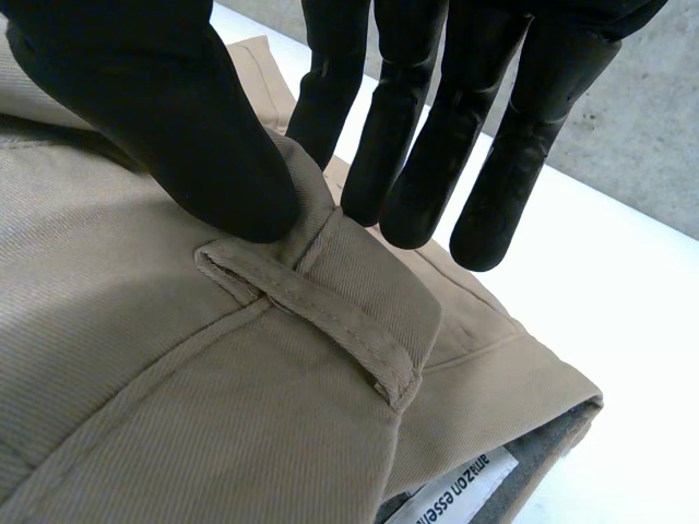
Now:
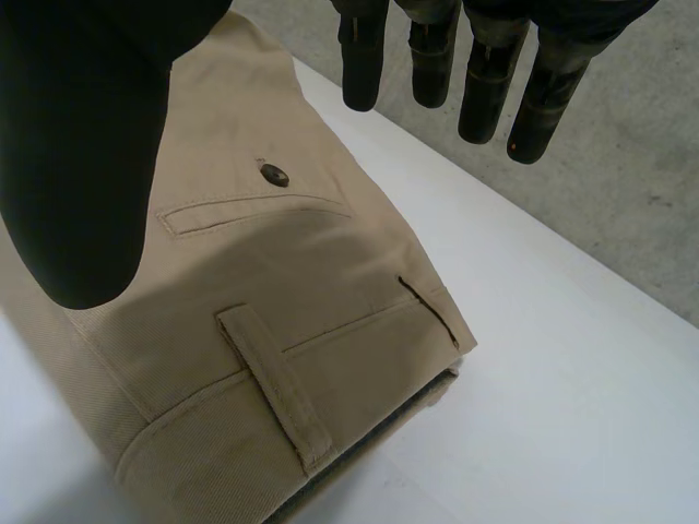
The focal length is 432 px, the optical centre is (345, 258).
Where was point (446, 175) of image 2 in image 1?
hidden
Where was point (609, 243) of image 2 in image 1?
out of view
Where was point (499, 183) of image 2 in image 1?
[581, 171]
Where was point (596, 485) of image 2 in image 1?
out of view
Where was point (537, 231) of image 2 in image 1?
[635, 221]
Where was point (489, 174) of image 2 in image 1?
[569, 161]
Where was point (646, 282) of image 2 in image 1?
out of view
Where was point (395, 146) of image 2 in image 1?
hidden
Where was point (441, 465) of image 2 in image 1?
out of view
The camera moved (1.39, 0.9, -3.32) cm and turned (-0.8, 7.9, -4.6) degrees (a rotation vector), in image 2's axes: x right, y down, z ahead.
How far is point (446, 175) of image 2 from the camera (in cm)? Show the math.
Same point in image 1: hidden, so can't triangulate
Depth by eye ~ 58.9 cm
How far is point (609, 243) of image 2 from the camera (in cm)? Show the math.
Same point in image 1: out of view, so can't triangulate
Depth by eye ~ 60.5 cm
